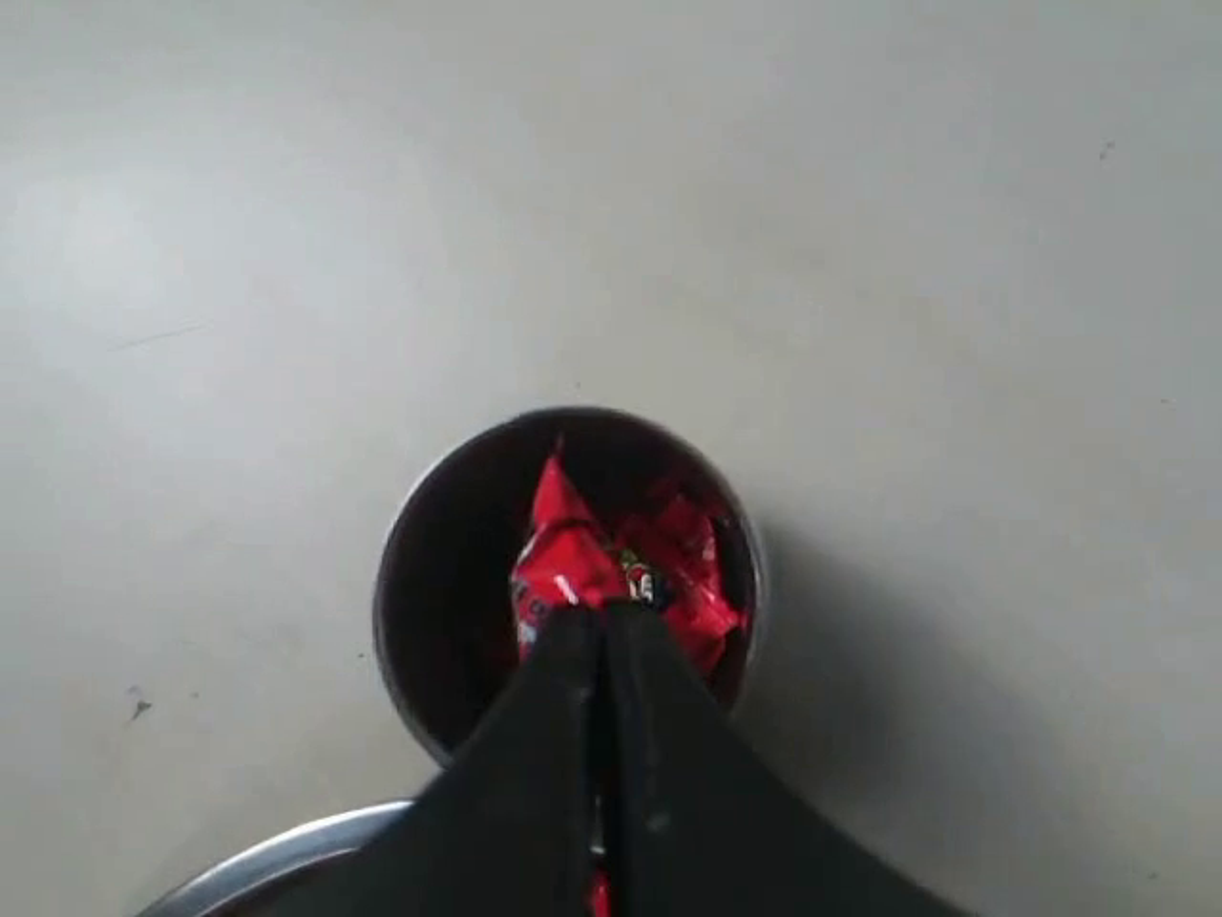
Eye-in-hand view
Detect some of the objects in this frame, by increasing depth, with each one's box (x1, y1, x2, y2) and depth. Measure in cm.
silver metal bowl: [374, 407, 768, 766], 17.7 cm
silver metal bowl: [137, 800, 412, 917], 19.4 cm

